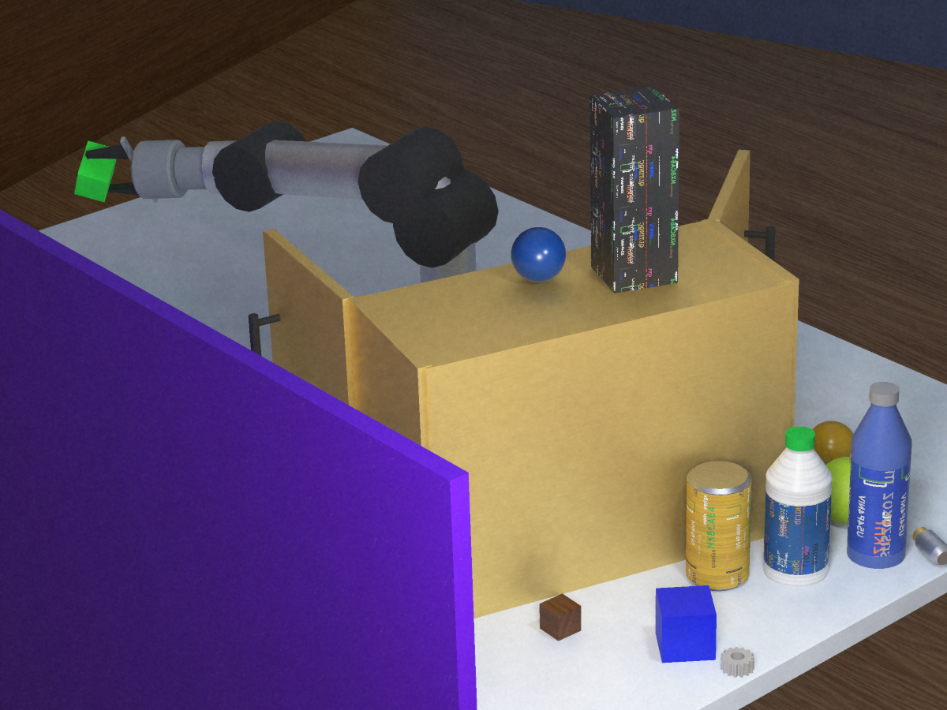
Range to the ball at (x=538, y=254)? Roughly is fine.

About 8 ft.

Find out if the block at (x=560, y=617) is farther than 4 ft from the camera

Yes.

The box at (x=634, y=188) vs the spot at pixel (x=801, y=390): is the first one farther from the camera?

No.

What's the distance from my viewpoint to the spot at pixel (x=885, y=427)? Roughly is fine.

It's about 8 ft away.

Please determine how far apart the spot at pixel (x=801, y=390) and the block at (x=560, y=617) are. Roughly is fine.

~2 ft

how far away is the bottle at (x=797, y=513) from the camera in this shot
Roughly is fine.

The bottle at (x=797, y=513) sits about 8 ft away.

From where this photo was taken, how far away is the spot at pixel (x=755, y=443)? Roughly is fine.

It's 8 ft away.

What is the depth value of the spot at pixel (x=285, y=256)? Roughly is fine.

It's about 9 ft away.

